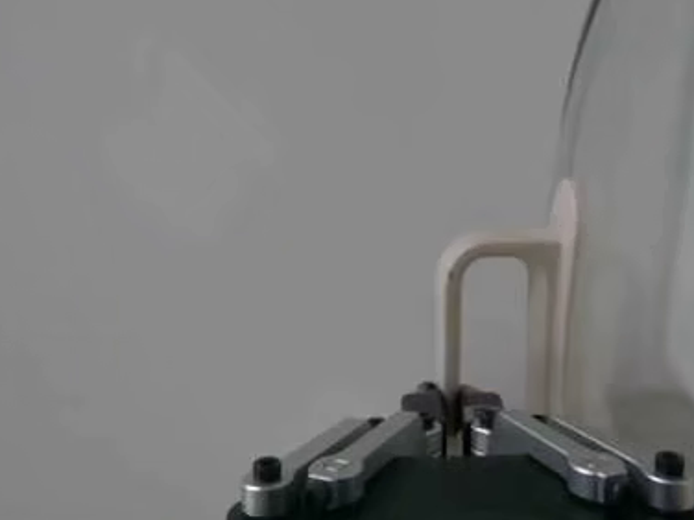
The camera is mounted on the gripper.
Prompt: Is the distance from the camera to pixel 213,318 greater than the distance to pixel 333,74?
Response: yes

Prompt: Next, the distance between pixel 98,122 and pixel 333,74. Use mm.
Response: 243 mm

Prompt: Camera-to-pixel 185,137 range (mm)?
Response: 623 mm

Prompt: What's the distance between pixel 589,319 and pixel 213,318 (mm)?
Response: 395 mm

